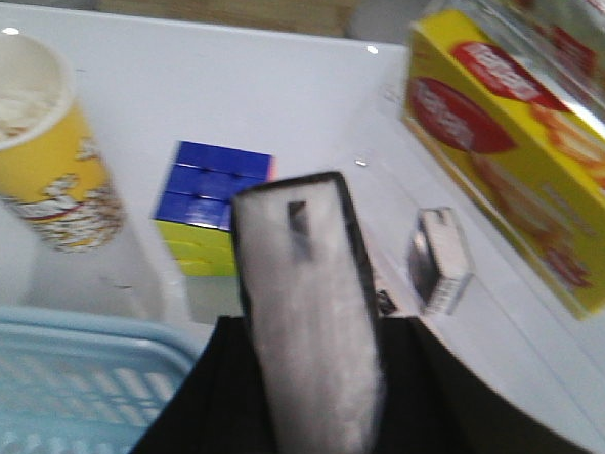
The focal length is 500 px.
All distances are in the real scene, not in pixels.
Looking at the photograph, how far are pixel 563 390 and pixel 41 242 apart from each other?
50.5cm

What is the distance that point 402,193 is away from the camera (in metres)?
0.538

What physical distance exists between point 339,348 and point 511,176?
0.839ft

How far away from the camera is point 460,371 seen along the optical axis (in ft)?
0.307

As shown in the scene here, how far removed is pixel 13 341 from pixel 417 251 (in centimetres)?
26.2

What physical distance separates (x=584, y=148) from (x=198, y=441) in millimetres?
271

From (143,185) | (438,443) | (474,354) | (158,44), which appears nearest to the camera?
(438,443)

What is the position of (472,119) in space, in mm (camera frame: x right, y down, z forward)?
(107, -68, 315)

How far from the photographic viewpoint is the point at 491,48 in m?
0.315

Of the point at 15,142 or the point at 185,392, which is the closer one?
the point at 185,392

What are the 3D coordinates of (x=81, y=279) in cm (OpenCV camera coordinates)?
(-21.0, 5.0, 48.5)

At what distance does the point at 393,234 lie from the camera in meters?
0.502

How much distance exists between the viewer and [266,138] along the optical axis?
0.584m

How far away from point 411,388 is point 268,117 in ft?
1.757

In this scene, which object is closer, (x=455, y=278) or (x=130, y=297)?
(x=455, y=278)

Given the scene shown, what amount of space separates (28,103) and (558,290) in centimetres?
39.8

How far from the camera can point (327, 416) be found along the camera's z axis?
8.6 centimetres

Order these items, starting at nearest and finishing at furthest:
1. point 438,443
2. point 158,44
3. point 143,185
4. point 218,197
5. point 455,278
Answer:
point 438,443 → point 455,278 → point 218,197 → point 143,185 → point 158,44

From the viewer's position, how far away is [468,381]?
0.090 m

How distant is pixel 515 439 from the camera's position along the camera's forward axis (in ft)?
0.247

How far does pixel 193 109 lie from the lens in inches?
23.78

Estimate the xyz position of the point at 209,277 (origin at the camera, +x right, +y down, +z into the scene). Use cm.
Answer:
(-9.0, 4.9, 49.0)

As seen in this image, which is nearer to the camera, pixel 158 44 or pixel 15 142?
pixel 15 142
